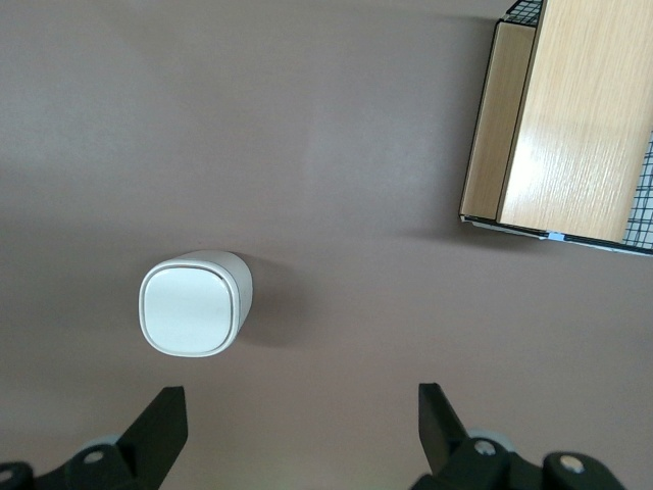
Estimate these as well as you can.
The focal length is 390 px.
Would the lid at (x=187, y=301) go between two walls 9.8 inches apart? Write 1 for yes and 0 for no.
1

